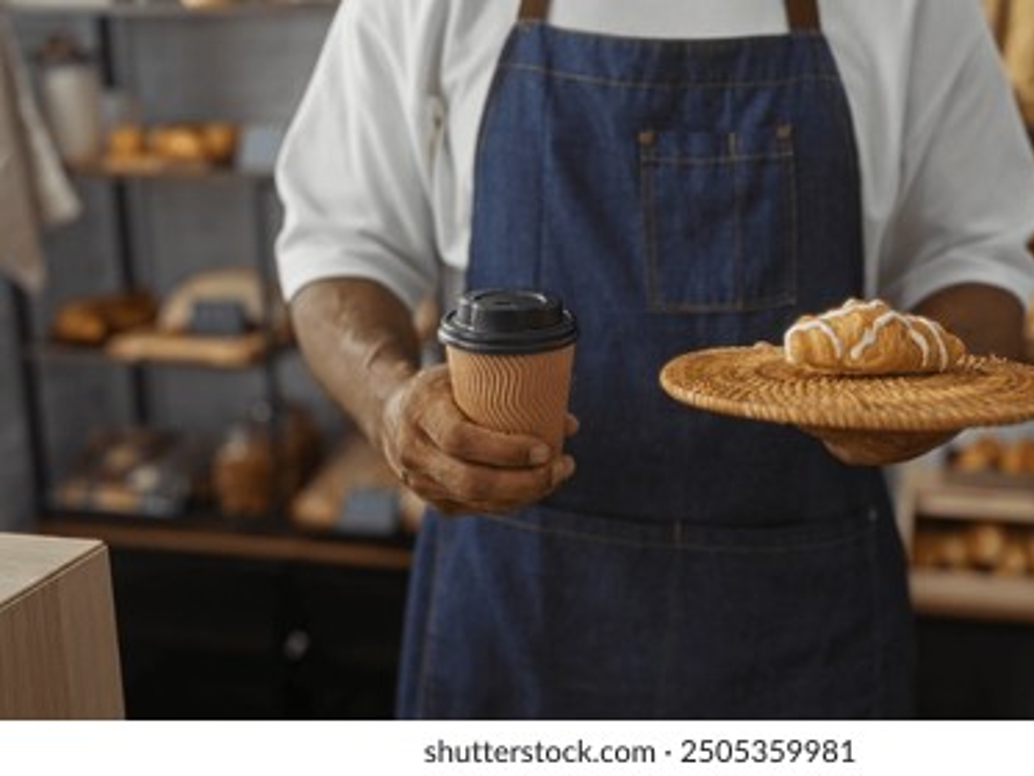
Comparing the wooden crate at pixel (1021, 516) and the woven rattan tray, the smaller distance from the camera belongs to the woven rattan tray.
